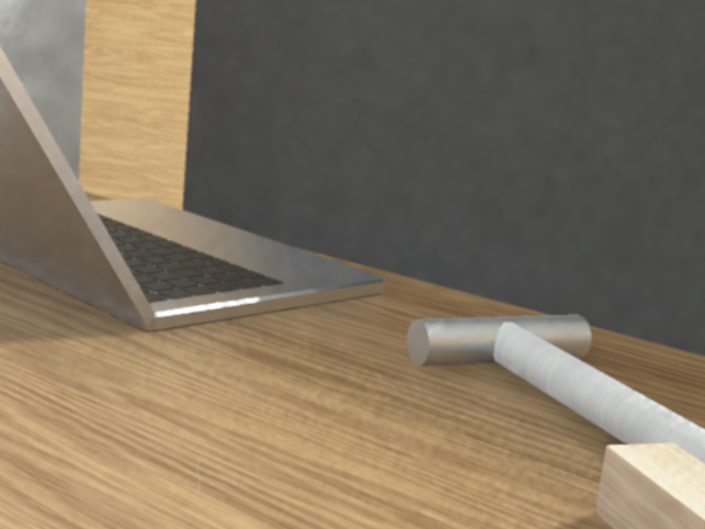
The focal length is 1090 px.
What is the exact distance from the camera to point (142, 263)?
737 mm

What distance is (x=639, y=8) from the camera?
884 millimetres

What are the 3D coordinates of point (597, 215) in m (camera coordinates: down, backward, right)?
(-0.041, -0.927, 0.207)

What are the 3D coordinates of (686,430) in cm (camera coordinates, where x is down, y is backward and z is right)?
(7.5, -49.8, 15.1)

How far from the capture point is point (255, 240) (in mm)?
846

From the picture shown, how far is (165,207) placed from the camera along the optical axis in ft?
3.076

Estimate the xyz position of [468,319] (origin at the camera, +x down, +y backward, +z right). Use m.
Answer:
(0.032, -0.633, 0.067)

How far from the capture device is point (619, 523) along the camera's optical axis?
0.444 metres

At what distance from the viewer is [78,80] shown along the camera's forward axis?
1.032 meters

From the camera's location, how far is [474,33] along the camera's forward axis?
0.973m

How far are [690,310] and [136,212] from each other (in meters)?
0.461

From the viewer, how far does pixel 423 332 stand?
0.618m

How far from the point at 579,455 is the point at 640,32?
0.475 metres

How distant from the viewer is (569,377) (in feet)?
1.866
